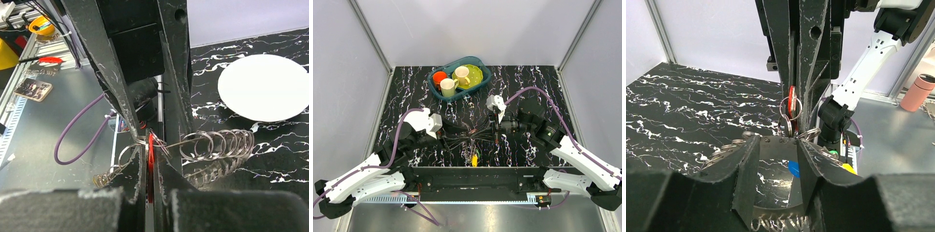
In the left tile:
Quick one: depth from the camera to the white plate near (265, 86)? about 56.2cm
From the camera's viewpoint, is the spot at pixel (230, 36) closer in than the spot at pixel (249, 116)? no
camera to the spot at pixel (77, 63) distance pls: about 78.5cm
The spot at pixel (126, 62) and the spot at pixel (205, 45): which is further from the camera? the spot at pixel (205, 45)
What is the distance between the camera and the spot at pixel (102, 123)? about 62.0cm
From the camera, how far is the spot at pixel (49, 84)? about 75.6cm
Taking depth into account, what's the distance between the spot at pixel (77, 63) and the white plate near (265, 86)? about 59.9cm
